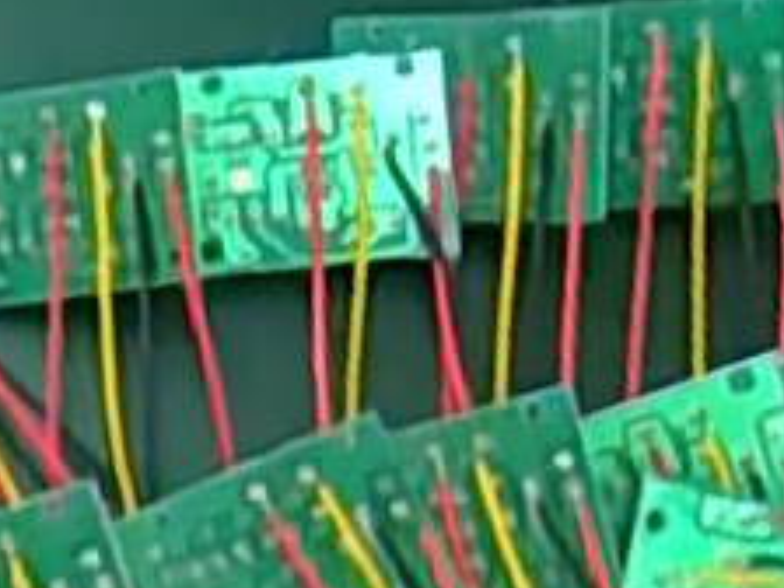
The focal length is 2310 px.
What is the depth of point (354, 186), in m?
0.286
